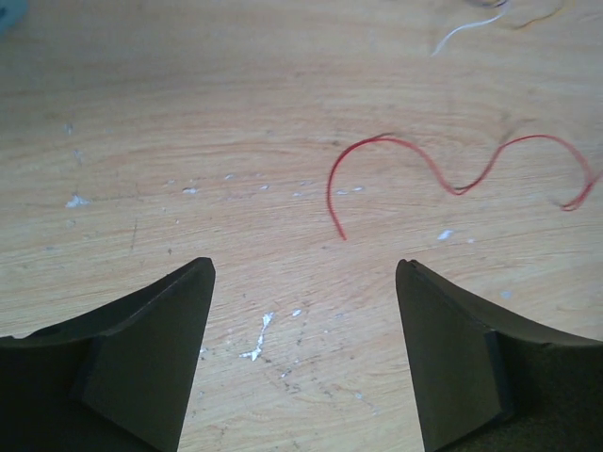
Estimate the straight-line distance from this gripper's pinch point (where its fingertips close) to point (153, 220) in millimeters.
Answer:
130

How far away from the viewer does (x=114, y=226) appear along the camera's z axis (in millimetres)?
231

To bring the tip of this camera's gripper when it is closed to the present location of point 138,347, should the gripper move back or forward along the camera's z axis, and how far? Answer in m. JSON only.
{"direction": "back", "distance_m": 0.067}

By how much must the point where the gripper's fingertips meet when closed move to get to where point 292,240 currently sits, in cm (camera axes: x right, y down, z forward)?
(-0.1, -0.8, 13.3)

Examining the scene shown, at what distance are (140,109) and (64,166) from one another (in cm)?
5.6

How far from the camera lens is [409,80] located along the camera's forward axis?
305mm

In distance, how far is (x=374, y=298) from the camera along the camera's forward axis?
32.2 cm

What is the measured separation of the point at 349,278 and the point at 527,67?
0.274 metres

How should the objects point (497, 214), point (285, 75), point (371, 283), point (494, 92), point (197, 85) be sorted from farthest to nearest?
point (497, 214) > point (494, 92) > point (371, 283) > point (285, 75) > point (197, 85)

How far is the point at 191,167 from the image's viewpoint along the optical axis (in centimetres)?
24.5

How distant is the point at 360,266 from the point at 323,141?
0.352 ft

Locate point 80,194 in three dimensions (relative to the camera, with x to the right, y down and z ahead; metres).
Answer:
(-0.134, -0.020, 0.221)

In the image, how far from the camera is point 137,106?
22.7 centimetres

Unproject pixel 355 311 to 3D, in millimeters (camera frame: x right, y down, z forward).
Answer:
(46, 72, 316)

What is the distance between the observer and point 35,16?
20.1 cm

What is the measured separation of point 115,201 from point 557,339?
0.767ft

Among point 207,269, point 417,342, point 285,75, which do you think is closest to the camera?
point 417,342

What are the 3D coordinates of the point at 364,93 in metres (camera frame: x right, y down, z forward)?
(0.049, -0.105, 0.290)

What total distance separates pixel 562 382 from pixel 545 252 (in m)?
0.426

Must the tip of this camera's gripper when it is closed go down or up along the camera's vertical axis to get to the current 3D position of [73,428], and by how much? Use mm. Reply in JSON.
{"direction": "down", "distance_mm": 18}

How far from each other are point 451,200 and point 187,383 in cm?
29.5

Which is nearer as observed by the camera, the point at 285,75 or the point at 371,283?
the point at 285,75

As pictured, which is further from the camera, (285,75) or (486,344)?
(285,75)

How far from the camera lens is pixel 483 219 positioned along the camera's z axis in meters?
0.363

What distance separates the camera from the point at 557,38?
14.51 inches

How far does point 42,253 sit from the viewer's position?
8.58 inches
